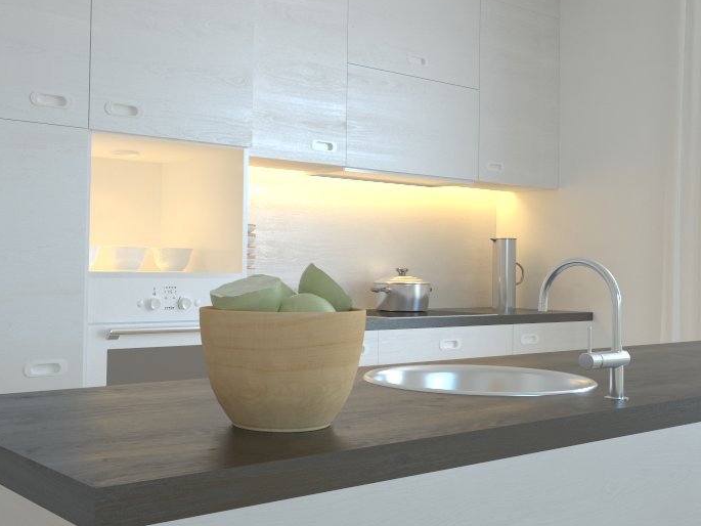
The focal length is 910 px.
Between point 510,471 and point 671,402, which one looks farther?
point 671,402

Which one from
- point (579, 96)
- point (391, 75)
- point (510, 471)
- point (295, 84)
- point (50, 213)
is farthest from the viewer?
point (579, 96)

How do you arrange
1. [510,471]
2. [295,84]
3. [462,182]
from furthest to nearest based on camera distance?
[462,182], [295,84], [510,471]

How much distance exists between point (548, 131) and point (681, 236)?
86 centimetres

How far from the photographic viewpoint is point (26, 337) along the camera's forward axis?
2550 mm

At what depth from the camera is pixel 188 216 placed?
3333mm

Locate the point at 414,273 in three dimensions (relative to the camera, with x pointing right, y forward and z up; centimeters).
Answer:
(31, 443, -5)

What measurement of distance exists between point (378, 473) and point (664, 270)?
3.34 metres

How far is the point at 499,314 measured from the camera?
13.1ft

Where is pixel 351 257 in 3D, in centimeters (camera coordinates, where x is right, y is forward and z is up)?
(0, 416, 3)

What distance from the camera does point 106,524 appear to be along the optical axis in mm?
779

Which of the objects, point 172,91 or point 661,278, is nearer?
point 172,91

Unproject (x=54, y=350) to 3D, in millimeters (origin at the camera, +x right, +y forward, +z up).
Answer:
(-861, 2608, -255)

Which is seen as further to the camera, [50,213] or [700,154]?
[700,154]

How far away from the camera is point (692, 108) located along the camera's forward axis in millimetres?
3957

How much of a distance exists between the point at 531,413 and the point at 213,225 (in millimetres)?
2131

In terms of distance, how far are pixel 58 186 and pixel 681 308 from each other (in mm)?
2694

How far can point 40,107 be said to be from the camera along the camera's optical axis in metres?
2.57

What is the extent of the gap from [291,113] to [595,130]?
1.70 meters

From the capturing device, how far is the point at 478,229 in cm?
474

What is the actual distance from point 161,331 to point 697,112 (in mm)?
2518

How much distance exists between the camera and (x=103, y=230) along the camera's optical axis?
3331 millimetres

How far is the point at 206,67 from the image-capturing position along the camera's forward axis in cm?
294
